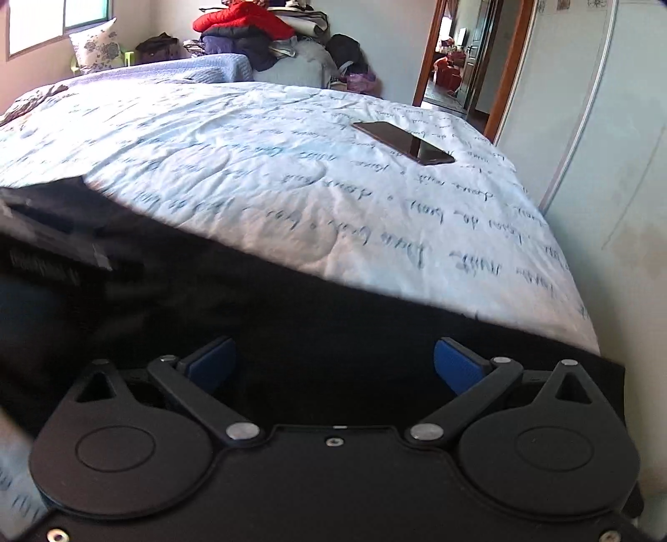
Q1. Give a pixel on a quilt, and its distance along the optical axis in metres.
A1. (x=251, y=176), 0.281 meters

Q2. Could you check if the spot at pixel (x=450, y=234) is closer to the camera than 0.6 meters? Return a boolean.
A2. true

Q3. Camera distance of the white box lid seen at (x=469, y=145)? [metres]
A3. not in frame

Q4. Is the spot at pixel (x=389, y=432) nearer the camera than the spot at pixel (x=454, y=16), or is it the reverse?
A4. the spot at pixel (x=389, y=432)

